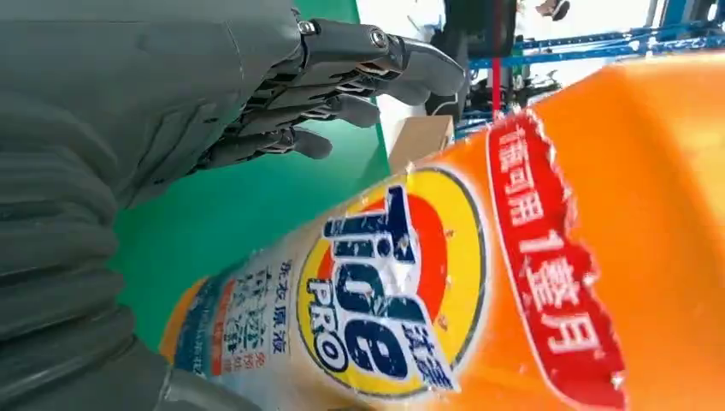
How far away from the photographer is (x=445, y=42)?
1.166 metres

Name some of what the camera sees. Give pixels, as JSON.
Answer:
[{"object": "labelled bottle", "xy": [513, 283]}]
